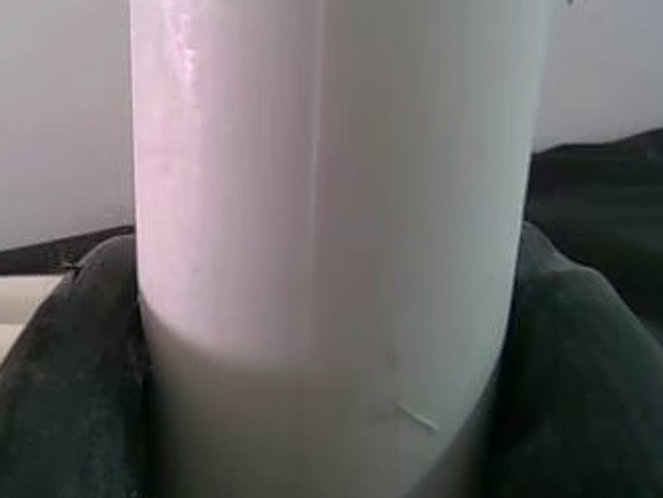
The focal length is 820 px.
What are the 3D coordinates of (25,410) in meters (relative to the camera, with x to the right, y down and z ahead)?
(-0.023, 0.012, 0.060)

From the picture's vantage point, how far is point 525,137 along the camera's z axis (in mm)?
67

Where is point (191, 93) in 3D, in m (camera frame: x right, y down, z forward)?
(-0.011, -0.012, 0.063)

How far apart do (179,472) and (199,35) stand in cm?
3.9

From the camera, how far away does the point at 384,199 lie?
6.2cm

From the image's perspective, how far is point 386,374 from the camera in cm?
6.6

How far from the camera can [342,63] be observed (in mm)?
59

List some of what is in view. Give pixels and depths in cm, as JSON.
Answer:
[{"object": "white table leg", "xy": [336, 127], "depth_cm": 6.0}]

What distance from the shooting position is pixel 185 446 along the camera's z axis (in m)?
0.073

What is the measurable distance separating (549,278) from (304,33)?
0.032 m

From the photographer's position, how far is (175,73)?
0.207ft

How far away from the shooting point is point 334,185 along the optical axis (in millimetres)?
61

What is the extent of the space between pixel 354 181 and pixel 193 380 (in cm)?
2.3

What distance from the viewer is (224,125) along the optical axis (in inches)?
2.43
